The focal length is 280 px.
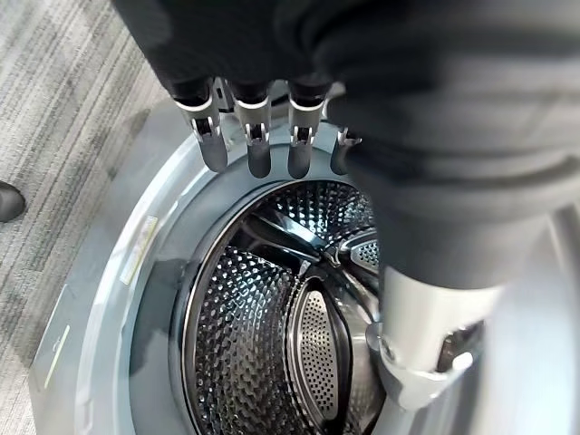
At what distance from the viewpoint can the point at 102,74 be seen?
0.51 metres

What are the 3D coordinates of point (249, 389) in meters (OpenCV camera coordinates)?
(-0.092, 0.310, 0.563)

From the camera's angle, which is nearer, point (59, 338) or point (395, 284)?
point (395, 284)

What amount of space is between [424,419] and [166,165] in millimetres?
407

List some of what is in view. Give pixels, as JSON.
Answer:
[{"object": "steel drum", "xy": [272, 327]}]

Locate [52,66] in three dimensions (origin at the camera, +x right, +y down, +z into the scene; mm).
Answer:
(-401, -275, 460)

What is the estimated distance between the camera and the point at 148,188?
40.3cm

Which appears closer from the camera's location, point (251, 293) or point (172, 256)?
point (172, 256)

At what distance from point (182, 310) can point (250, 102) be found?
289 millimetres

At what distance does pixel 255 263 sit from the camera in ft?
1.90

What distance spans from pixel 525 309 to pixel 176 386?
31.5 centimetres

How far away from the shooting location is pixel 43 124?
1.522ft

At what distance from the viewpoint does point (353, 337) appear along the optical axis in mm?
625

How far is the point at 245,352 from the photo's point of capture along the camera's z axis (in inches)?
22.75

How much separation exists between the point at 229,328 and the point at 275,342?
0.17 m

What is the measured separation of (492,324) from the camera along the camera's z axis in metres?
0.12

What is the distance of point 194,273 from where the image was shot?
14.35 inches

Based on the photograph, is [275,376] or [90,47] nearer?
[90,47]
